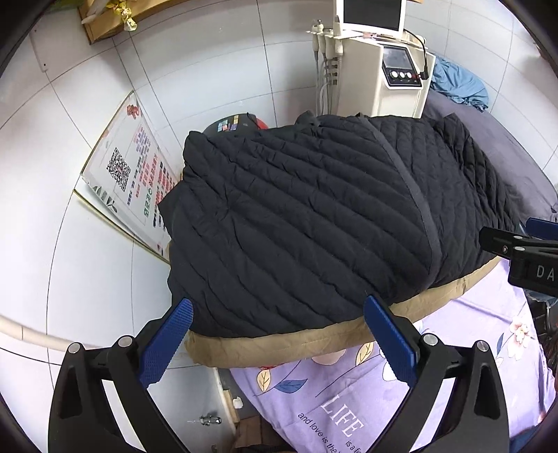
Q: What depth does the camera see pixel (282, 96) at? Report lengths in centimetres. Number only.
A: 100.8
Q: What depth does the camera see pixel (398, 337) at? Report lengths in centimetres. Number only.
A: 6.9
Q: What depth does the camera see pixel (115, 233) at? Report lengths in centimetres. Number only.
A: 50.0
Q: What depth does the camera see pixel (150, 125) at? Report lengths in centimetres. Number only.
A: 89.8
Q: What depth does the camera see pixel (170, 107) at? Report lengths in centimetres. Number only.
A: 86.9
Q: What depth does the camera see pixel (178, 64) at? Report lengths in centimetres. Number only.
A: 68.7
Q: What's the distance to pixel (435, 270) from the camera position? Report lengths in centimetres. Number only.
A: 17.2
